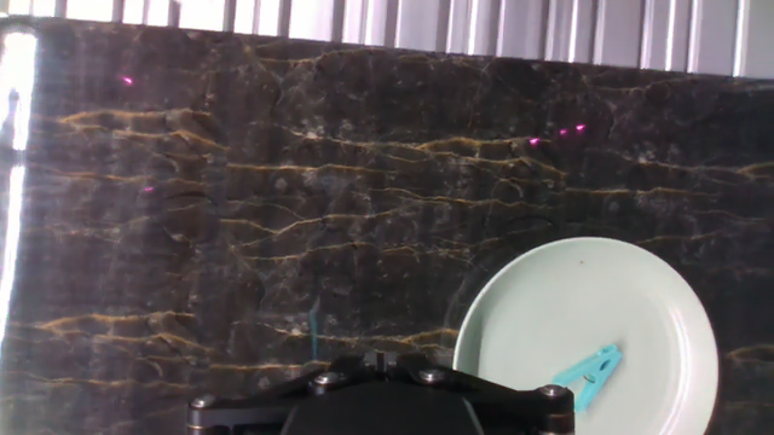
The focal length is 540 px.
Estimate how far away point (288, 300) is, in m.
0.40
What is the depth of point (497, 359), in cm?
40.9
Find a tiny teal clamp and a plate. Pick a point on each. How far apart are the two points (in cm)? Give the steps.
Tiny teal clamp: at (595, 369), depth ≈ 40.6 cm
Plate: at (587, 295), depth ≈ 41.5 cm
Offset across the image ≈ 5.3 cm
Depth offset = 41.5 - 40.6 = 0.9 cm
Distance = √(offset across the image² + depth offset²) = √(5.3² + 0.9²) = 5.4 cm
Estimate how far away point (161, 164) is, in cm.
39.1
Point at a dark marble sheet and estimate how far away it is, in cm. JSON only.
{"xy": [272, 180], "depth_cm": 39.9}
